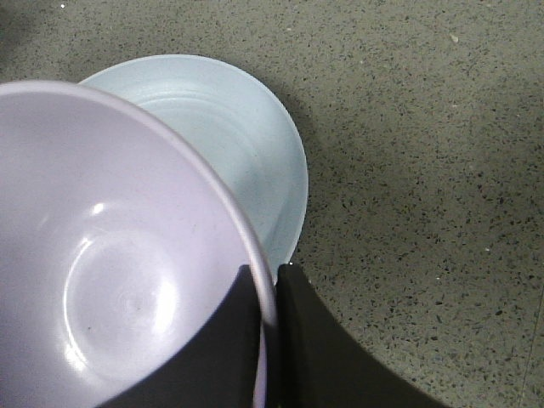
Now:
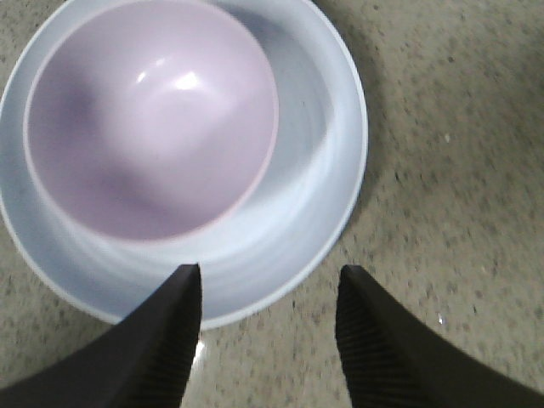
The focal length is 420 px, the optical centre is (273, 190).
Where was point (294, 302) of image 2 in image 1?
hidden
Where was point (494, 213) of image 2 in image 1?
[432, 223]
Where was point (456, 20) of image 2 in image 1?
[370, 79]
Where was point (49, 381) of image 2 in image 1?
on the gripper
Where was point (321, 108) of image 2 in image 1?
[268, 155]
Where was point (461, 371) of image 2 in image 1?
on the gripper
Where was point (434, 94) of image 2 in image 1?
[362, 135]
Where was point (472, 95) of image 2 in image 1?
[393, 131]
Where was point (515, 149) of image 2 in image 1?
[438, 167]
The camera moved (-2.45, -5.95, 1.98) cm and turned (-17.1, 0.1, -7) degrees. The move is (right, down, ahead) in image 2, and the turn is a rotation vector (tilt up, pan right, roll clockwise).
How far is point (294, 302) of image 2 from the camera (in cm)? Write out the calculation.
Match in image 1: hidden, so can't triangulate
Estimated depth ≈ 24.6 cm
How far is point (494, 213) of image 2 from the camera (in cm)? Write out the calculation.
Match in image 1: (432, 223)
Lens distortion: small
With the camera's turn undone = (432, 223) rotated by (17.1, -0.1, 7) degrees = (436, 116)
Shift in y = 116 - 213 = -97 px
Pixels from centre = 116 - 190 = -74 px
Depth = (focal length * move down - pixels from centre * move ahead) / shift = (420 * (-5.95) - (-74) * 1.98) / (-97) = (-2499 - (-146.52)) / (-97) = -2352.48 / (-97) = 24.3 cm
